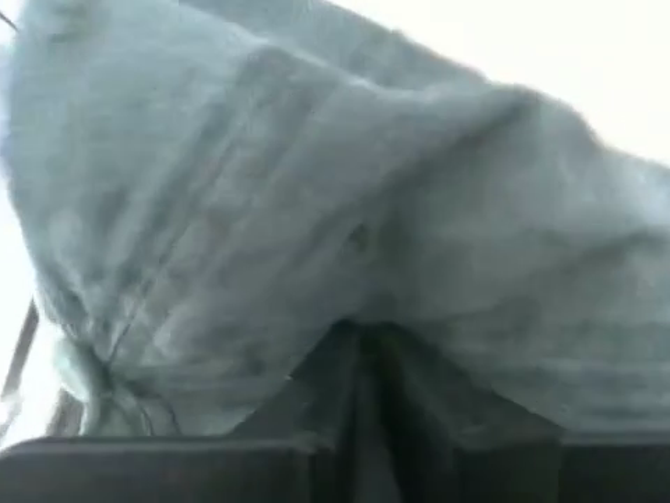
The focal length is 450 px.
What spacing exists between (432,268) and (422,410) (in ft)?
0.119

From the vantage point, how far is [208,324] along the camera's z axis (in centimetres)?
9.5

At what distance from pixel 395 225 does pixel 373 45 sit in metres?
0.040

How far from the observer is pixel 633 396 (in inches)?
3.83

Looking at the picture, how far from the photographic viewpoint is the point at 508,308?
0.098 metres

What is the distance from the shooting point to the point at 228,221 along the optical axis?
0.090m

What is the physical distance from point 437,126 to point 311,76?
2.7 centimetres

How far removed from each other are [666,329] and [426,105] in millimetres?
70

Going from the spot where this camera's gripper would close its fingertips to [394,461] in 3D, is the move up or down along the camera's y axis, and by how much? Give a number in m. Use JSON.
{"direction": "down", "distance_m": 0.020}

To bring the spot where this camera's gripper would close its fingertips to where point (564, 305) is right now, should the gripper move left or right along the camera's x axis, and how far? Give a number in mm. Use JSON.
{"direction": "right", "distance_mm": 43}

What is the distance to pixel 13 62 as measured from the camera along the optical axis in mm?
94

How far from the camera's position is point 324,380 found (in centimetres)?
7.4

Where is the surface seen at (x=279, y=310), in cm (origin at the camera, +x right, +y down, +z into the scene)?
(-1.2, 1.3, 9.7)

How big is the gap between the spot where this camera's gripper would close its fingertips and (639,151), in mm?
138

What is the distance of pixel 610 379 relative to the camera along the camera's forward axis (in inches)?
3.84

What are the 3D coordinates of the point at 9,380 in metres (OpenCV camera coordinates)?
(-1.052, 0.416, 1.396)

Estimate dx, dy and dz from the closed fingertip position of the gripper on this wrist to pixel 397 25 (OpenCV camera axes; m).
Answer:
(0.024, -0.127, 0.106)

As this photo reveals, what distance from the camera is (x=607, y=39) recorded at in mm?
185

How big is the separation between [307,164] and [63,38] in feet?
0.199

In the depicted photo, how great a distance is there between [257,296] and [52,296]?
0.148ft

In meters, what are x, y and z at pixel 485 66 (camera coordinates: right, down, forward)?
(0.065, -0.080, 0.198)

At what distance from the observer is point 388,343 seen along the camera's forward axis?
9.1cm
